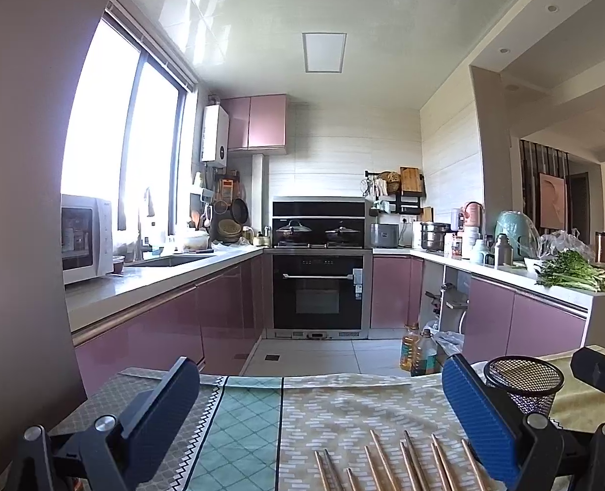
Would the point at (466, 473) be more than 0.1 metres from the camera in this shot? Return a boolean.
True
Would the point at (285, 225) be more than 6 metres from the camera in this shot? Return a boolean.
False
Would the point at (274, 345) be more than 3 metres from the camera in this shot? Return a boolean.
False
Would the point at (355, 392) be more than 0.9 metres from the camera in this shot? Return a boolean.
False
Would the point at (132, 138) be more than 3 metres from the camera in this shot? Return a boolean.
False
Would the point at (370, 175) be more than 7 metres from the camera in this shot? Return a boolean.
False
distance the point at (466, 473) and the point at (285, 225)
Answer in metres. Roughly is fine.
2.7 metres.
